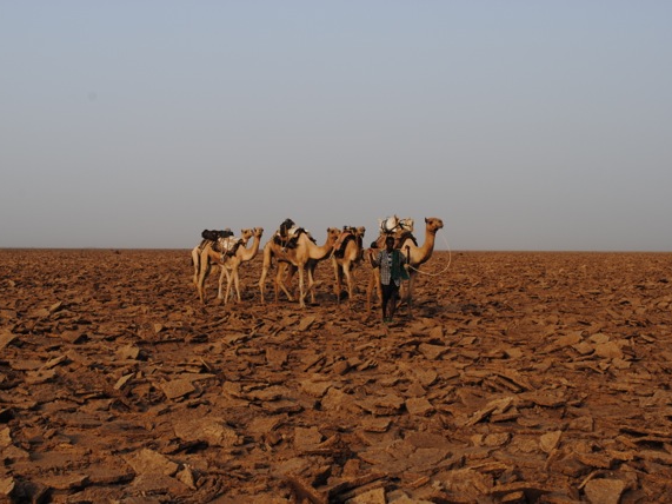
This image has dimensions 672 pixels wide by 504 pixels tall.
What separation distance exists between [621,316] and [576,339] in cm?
417

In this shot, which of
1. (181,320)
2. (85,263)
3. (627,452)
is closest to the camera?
(627,452)

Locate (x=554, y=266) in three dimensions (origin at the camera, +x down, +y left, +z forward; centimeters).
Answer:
(90, -1340, 4219)

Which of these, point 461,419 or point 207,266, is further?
point 207,266

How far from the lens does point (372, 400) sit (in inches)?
356

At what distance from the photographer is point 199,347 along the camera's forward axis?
13232 millimetres

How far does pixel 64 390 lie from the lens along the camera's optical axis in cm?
963

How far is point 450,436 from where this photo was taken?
25.5 ft

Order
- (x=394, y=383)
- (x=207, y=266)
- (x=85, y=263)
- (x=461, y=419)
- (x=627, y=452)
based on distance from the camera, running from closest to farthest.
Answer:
1. (x=627, y=452)
2. (x=461, y=419)
3. (x=394, y=383)
4. (x=207, y=266)
5. (x=85, y=263)

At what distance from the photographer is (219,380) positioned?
1037cm

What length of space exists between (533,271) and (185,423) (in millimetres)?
30760

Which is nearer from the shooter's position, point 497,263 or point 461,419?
point 461,419

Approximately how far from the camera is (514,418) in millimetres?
8318

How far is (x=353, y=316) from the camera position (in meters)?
16.7

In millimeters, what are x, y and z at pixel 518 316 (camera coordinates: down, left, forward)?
(1600, -4545, 17155)

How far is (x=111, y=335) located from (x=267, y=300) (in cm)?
705

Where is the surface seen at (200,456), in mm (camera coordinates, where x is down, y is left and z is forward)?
(2098, 1390, 7017)

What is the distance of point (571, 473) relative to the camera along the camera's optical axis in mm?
6384

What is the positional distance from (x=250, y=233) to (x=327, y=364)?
8.63 metres

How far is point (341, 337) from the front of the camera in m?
14.2

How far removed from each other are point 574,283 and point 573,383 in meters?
17.8

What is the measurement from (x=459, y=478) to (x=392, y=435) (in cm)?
163
